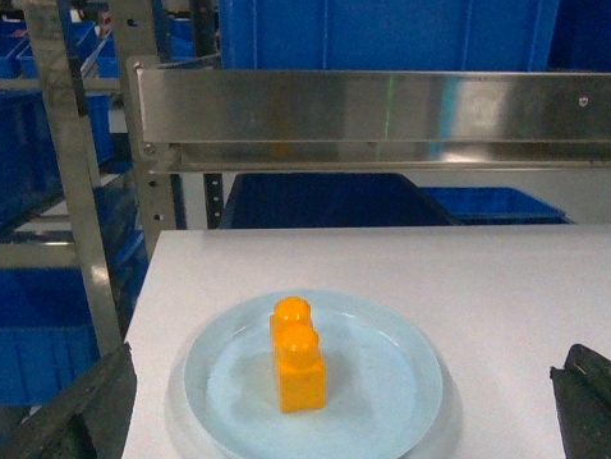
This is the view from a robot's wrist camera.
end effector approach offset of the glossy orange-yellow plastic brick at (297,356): 0.18m
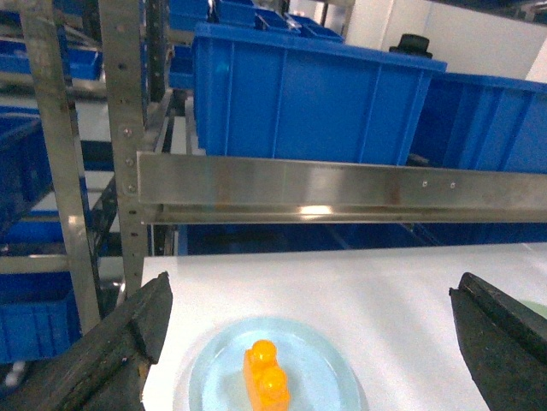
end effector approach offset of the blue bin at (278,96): 0.39m
